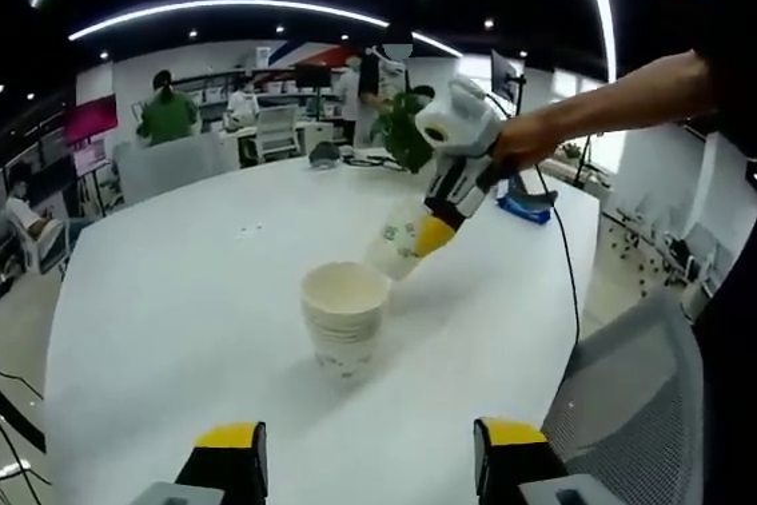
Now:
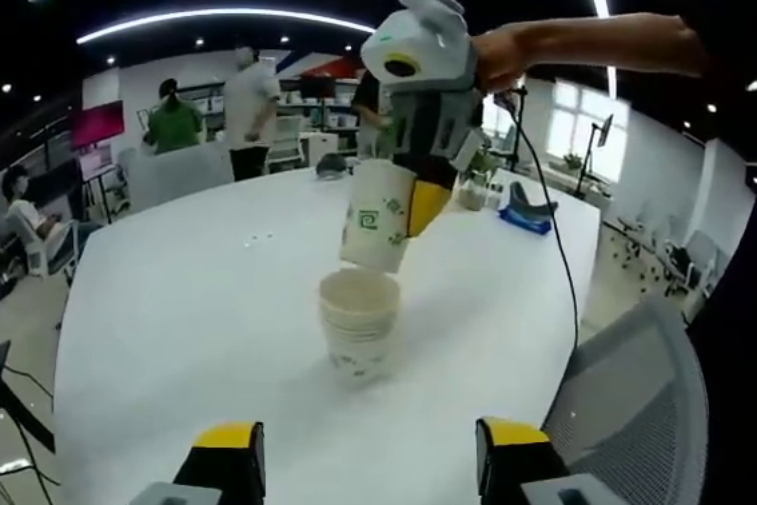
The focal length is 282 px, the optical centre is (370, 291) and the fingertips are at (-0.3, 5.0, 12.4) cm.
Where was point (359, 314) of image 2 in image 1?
[344, 314]
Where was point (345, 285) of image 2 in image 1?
[329, 280]
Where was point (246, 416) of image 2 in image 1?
[241, 413]
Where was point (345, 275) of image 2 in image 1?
[329, 270]
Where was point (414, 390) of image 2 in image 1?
[406, 389]
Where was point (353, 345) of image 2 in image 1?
[339, 346]
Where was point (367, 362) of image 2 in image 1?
[355, 363]
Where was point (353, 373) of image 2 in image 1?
[340, 374]
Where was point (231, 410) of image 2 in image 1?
[223, 406]
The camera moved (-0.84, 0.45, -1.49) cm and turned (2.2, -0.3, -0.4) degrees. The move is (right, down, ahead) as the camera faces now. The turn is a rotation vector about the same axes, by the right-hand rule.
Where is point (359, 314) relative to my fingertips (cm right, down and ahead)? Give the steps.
In image 1: (344, 314)
Lens distortion: too large to triangulate
Estimated depth: about 25.3 cm
Right of the camera = (x - centre x) * depth / focal length = (359 - 370) * 25.3 / 282 = -1.0 cm
Down from the camera = (y - centre y) * depth / focal length = (314 - 291) * 25.3 / 282 = 2.1 cm
From the fingertips = (right, down, depth) - fingertips = (-1.0, 2.1, 25.3) - (-0.3, 5.0, 12.4) = (-0.7, -2.9, 12.9) cm
Between the fingers? no
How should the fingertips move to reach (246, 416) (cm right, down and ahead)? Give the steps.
In image 1: (241, 413)
Lens distortion: too large to triangulate
Estimated depth: about 25.5 cm
Right of the camera: about -13.0 cm
Down from the camera: about 13.0 cm
From the fingertips = (right, down, depth) - fingertips = (-13.0, 13.0, 25.5) - (-0.3, 5.0, 12.4) = (-12.7, 8.0, 13.1) cm
Between the fingers? no
